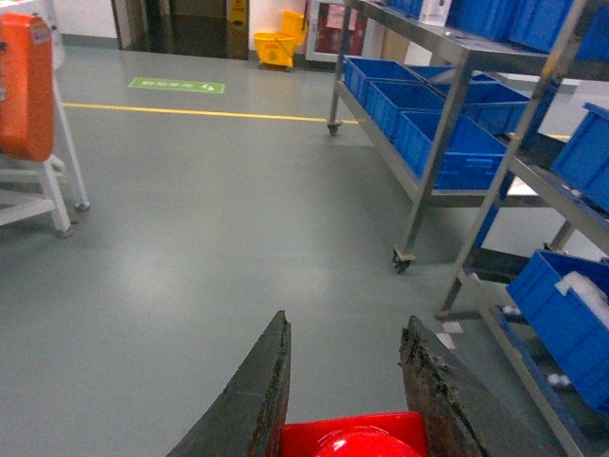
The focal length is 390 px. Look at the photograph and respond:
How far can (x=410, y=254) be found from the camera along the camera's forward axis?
1603 mm

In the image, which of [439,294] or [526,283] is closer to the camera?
[526,283]

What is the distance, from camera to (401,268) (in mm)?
1631

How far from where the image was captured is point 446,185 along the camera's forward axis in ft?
4.855

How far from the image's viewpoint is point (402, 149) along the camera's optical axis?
1.697 meters

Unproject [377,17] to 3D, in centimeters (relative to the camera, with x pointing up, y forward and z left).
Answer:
(101.7, 188.2, -35.1)

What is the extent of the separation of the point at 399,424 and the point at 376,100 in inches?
80.29

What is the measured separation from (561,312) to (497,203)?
0.351 meters

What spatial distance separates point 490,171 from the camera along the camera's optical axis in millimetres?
1476

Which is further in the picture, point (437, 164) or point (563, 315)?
point (437, 164)

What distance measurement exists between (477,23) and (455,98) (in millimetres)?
551

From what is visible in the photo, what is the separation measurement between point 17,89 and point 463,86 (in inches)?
53.08

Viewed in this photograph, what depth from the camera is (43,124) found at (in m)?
1.287

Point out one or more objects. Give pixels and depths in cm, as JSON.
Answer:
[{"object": "shelf", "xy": [450, 123], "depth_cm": 127.9}, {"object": "red block", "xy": [353, 438], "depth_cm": 7.3}]

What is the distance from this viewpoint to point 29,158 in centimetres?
124.6

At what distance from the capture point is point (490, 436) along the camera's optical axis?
61 mm

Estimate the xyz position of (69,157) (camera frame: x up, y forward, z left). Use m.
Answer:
(0.294, 1.624, 0.970)
